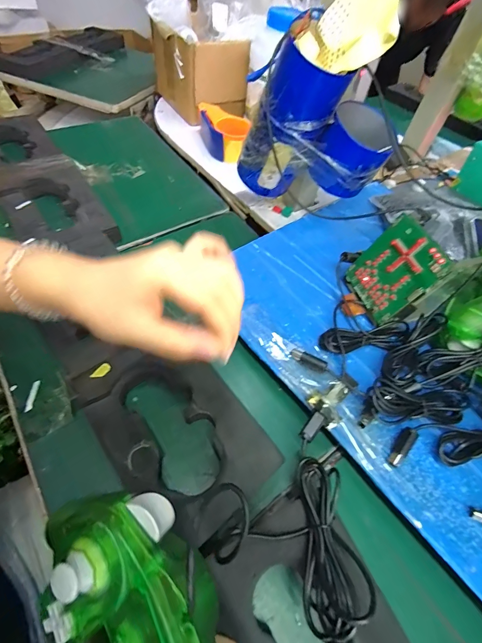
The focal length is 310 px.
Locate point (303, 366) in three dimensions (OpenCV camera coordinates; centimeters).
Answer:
(7.1, 5.1, 34.5)

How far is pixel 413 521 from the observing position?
0.273 m

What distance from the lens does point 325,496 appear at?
0.267 m

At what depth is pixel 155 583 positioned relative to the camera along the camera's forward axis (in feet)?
0.503

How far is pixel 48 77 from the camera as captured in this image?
0.812m

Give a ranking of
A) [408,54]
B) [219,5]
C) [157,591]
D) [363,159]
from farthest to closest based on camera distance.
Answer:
[408,54] > [219,5] > [363,159] > [157,591]

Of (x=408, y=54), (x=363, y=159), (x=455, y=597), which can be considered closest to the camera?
(x=455, y=597)

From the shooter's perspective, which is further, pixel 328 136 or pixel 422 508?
pixel 328 136

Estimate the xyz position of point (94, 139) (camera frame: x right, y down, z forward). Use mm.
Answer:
(-329, -411, 685)

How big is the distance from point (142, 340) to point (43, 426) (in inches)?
8.48

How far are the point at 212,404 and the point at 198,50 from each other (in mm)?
687

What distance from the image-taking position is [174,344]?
0.203m

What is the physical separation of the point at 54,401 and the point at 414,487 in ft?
1.232

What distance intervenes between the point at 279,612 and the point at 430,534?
0.470ft

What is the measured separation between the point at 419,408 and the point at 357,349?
3.56 inches

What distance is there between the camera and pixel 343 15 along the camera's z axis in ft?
1.094

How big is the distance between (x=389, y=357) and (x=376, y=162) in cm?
26.0

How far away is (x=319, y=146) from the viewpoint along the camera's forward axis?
1.339 ft

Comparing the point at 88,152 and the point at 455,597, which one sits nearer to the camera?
the point at 455,597

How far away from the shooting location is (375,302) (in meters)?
0.371

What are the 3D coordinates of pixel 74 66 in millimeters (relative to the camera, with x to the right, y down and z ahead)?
(-463, -713, 843)

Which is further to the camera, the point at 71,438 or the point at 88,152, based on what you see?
the point at 88,152

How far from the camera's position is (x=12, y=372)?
0.351 metres
